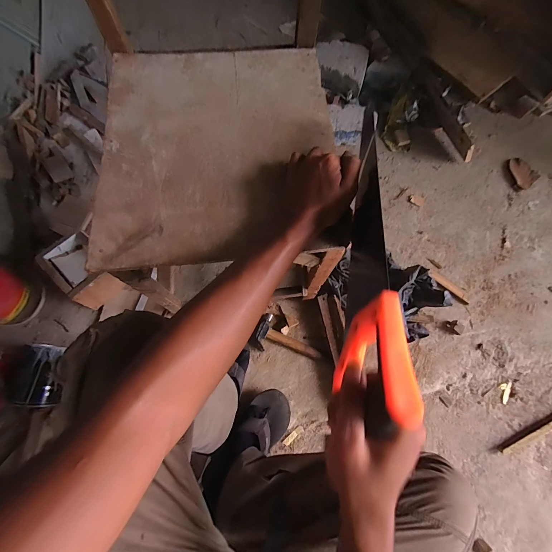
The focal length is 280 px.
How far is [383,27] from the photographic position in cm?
108.7

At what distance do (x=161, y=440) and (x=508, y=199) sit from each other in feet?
3.762

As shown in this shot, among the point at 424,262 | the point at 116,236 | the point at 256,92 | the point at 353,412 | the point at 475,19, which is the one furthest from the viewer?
the point at 475,19

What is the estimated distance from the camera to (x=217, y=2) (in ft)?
3.694

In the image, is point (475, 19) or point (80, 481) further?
point (475, 19)

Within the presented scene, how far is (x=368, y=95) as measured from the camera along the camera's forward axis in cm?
99.6

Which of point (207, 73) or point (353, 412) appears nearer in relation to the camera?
point (353, 412)

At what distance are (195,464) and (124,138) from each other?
700 millimetres

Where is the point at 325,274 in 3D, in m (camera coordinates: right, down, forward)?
(0.092, -0.004, 0.528)

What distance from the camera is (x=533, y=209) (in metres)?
0.888

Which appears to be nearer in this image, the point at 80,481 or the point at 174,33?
the point at 80,481

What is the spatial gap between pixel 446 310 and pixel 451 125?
0.587 m

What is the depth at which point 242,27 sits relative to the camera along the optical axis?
114.3 centimetres

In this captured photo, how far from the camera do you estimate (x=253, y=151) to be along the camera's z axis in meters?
0.415

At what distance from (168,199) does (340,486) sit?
1.229 feet

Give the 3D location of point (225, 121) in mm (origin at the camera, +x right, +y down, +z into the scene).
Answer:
(-77, -237, 431)

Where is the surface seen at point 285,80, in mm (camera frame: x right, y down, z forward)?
(15, -323, 464)

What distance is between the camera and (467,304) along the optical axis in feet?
2.601

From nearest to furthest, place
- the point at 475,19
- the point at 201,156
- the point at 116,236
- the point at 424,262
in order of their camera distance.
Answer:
the point at 116,236 < the point at 201,156 < the point at 424,262 < the point at 475,19

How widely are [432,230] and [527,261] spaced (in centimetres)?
28.5

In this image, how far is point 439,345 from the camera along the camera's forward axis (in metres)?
0.755

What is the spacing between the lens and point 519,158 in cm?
92.9

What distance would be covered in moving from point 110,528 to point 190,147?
0.413 metres
